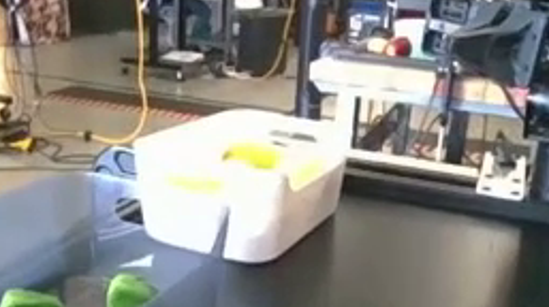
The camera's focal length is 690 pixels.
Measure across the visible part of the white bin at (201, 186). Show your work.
Physical span ≈ 18.2 cm
Edges: (138, 167), (336, 200)
Span in the image = √((336 − 138)² + (200 − 167)²) = 201 px
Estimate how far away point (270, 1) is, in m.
4.42
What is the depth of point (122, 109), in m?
4.28
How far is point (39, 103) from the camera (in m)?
4.29
